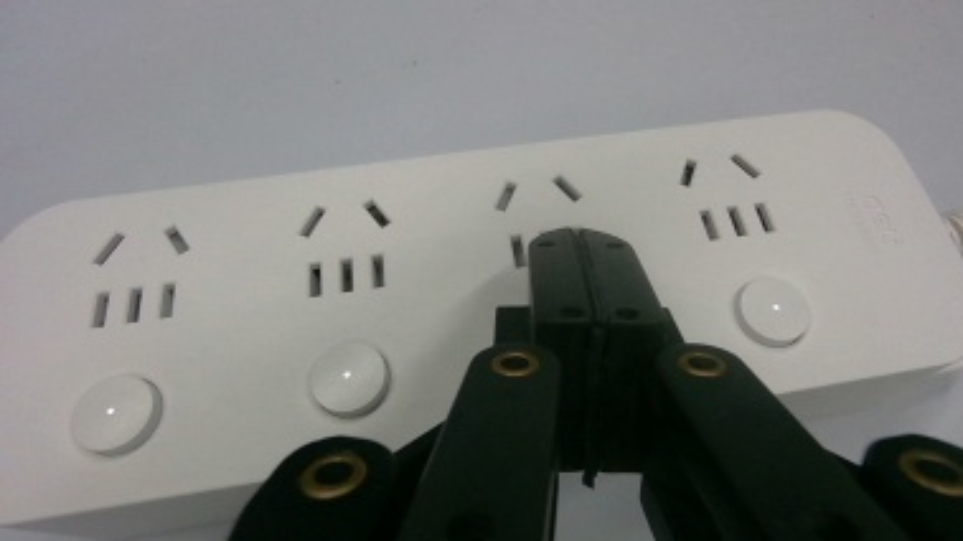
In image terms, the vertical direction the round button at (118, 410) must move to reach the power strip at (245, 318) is up.
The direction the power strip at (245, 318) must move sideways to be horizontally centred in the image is right.
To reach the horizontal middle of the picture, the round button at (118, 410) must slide right.
